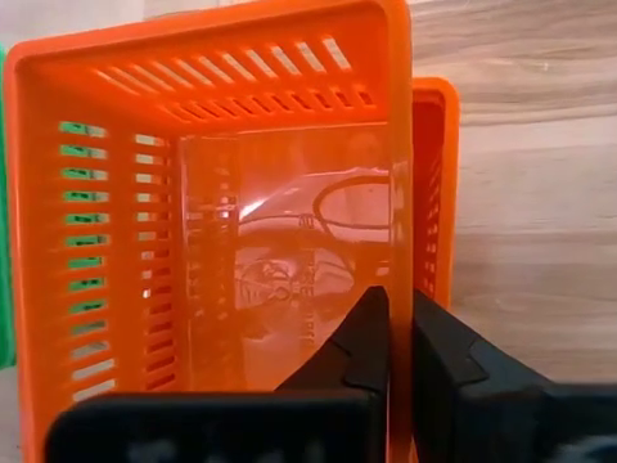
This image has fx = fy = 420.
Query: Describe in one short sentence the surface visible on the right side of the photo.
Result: It is a light brown surface with a wood-grain pattern.
Query: How far are the top red basket at 206,207 and the point at 174,84 from each other? Give it in cm.
Result: Approx. 5.3 cm.
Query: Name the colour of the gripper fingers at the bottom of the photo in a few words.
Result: Black
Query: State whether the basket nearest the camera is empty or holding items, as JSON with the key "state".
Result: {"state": "empty"}
